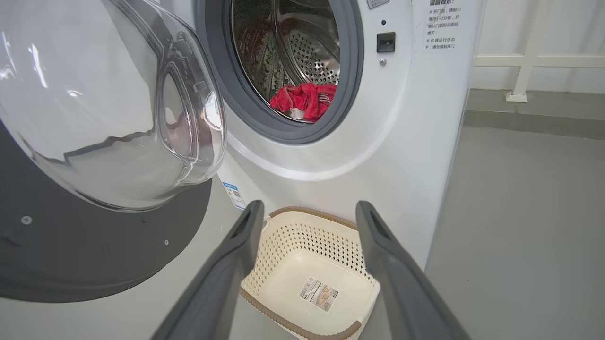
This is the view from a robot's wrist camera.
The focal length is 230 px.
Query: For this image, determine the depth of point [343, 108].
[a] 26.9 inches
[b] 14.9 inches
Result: b
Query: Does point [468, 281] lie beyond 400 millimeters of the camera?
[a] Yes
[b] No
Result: a
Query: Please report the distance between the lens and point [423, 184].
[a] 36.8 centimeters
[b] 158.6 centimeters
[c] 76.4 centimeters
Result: a
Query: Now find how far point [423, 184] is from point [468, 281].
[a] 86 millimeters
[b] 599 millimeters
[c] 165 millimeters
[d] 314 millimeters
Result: d
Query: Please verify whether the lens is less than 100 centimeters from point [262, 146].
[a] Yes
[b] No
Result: a
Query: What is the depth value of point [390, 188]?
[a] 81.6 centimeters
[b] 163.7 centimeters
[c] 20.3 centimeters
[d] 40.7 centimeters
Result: d
